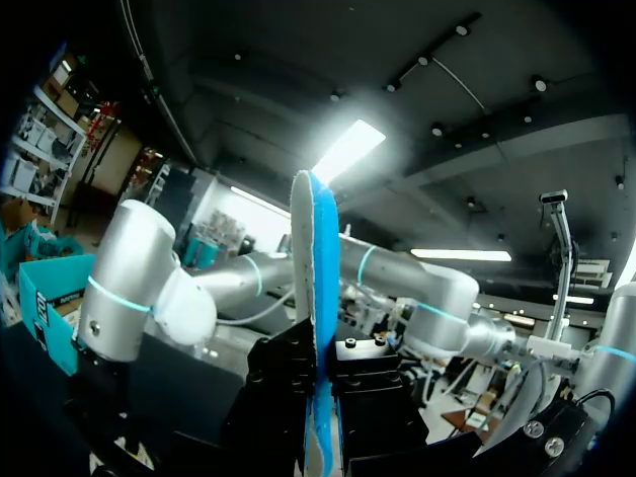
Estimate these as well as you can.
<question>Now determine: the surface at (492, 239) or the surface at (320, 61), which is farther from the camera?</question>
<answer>the surface at (492, 239)</answer>
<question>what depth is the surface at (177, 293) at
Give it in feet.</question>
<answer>~0.8 feet</answer>
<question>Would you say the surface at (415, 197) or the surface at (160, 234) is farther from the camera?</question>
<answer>the surface at (415, 197)</answer>
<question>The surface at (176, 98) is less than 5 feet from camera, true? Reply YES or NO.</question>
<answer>NO</answer>
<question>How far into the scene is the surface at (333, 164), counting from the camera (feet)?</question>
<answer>~8.1 feet</answer>
